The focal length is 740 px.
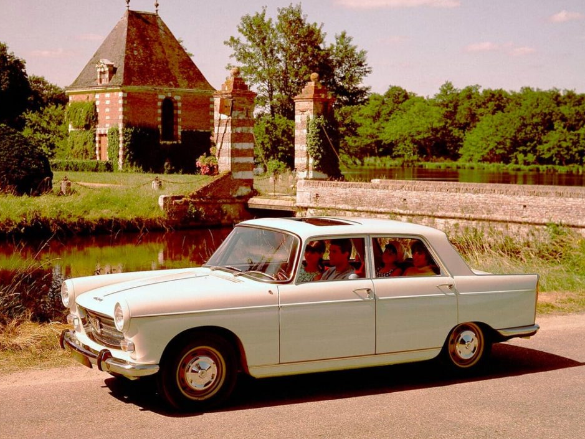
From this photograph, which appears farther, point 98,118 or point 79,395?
point 98,118

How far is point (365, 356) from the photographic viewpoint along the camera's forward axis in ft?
20.1

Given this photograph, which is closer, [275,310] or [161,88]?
[275,310]

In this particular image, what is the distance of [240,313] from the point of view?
5.61 m

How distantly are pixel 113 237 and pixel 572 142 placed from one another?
6641cm

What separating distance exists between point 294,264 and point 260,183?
2866 centimetres

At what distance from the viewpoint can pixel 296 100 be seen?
93.2 ft

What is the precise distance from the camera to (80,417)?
5.29 meters

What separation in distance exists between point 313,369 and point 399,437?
1.14 meters

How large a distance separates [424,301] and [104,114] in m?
41.5

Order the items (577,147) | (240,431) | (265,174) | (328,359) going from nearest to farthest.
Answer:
1. (240,431)
2. (328,359)
3. (265,174)
4. (577,147)

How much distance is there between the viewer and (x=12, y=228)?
915 inches

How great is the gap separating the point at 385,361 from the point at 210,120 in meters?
43.1

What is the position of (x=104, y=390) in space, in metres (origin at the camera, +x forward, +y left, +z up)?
(6.02, 1.53, -1.39)

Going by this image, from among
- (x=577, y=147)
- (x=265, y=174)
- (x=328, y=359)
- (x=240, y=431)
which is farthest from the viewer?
(x=577, y=147)

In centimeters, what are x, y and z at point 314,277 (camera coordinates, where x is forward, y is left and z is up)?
(617, -18, -48)

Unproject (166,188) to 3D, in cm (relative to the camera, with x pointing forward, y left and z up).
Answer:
(2974, 509, 126)

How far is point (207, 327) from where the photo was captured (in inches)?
219

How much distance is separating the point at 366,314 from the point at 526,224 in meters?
15.4

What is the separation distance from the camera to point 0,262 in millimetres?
19355

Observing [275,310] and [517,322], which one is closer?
[275,310]

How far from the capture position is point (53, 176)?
3522cm

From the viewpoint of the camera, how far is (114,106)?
44.6m
